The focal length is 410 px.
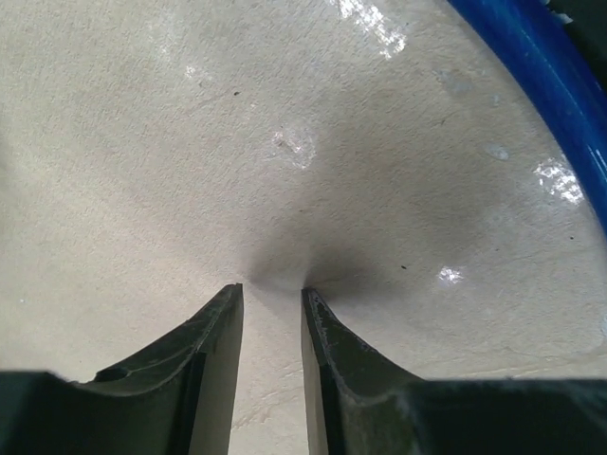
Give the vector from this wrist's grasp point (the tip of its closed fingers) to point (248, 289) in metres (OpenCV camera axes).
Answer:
(-0.010, -0.001, 0.011)

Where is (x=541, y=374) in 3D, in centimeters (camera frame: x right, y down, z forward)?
(7.9, 4.9, 13.6)

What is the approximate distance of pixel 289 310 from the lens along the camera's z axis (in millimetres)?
157

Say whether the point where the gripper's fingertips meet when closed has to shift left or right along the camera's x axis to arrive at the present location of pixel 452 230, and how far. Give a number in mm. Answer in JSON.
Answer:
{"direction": "right", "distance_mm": 56}

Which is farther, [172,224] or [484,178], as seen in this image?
[172,224]

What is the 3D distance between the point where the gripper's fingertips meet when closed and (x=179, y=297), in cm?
4.9

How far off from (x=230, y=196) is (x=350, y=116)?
1.98 inches

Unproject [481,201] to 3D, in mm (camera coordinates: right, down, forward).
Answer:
(50, -7, 115)

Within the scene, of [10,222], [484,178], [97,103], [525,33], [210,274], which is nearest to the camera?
[525,33]

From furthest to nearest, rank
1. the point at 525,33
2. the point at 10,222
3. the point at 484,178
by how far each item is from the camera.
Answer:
the point at 10,222, the point at 484,178, the point at 525,33

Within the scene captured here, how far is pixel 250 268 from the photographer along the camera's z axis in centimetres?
15.3

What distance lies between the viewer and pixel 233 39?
0.114 m

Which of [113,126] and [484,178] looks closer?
[484,178]

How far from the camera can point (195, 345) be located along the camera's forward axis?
9.0 cm

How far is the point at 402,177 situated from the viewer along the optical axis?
0.118 m

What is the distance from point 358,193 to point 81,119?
10.3cm

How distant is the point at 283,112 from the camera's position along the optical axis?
120 millimetres

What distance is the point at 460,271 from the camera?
127mm

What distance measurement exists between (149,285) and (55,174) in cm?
5.9

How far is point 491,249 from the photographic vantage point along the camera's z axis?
4.74 inches

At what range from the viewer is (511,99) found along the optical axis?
10.0 centimetres

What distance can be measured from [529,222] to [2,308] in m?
0.266

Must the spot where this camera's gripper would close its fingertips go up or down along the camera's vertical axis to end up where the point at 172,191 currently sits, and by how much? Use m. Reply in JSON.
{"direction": "up", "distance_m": 0.039}

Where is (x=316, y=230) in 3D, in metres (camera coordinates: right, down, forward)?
(0.004, 0.001, 0.136)

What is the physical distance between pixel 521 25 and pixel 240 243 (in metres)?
0.105

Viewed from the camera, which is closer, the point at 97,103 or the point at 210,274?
the point at 97,103
